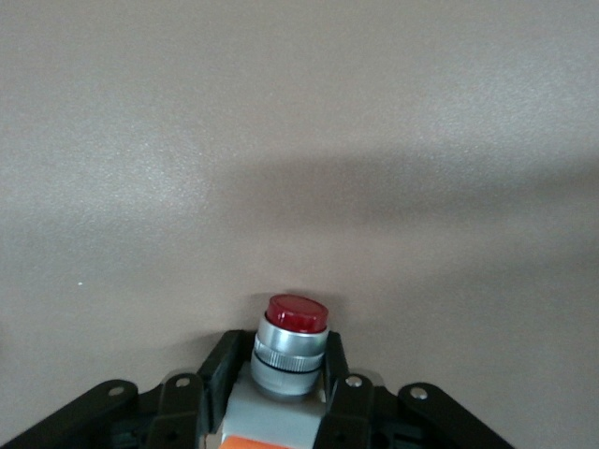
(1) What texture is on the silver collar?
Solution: Fine ridges around a band
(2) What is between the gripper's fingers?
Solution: A red-topped push button with a silver collar
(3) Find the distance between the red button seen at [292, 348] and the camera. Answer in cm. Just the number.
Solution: 13.1
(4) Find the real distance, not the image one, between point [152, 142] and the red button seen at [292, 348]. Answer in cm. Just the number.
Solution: 9.7
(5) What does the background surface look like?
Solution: It is a plain, slightly shiny greyish-beige surface with soft shadows.
